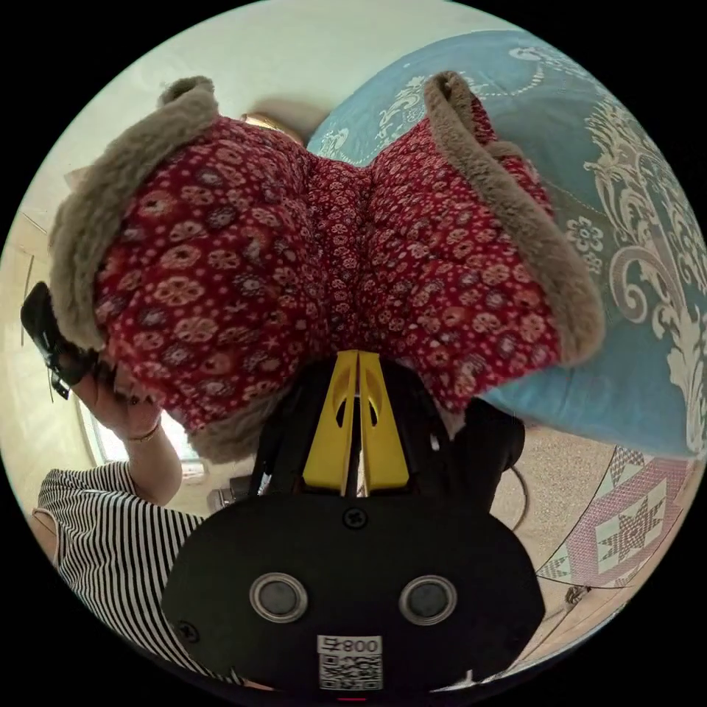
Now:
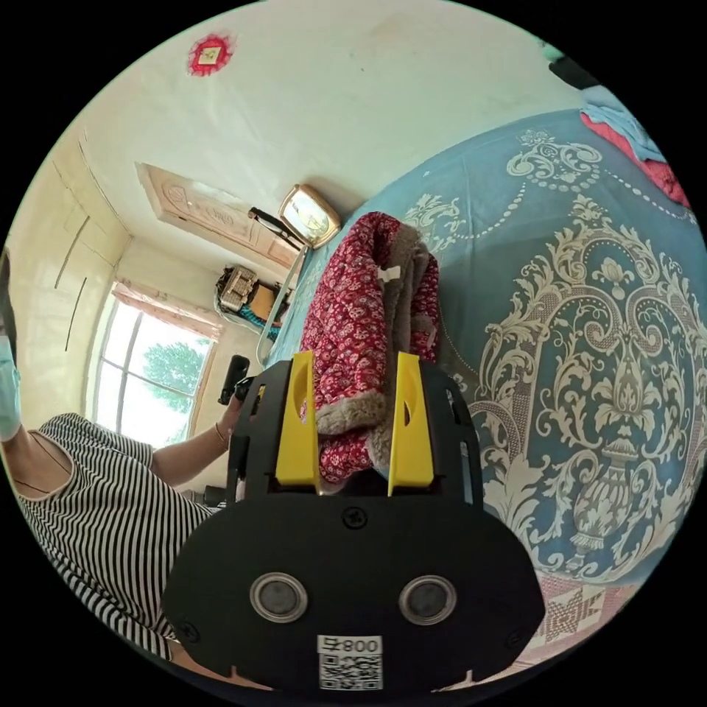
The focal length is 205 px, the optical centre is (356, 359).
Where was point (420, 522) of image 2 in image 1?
on the gripper
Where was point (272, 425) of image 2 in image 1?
on the gripper
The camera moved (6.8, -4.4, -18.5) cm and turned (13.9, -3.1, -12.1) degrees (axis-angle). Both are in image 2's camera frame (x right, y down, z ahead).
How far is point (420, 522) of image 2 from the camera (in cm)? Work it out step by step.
Match in image 1: it moves with the camera, so can't triangulate
Depth by eye ≈ 4.3 cm
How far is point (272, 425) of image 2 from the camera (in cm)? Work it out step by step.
Match in image 1: it moves with the camera, so can't triangulate
Depth by eye ≈ 7.3 cm
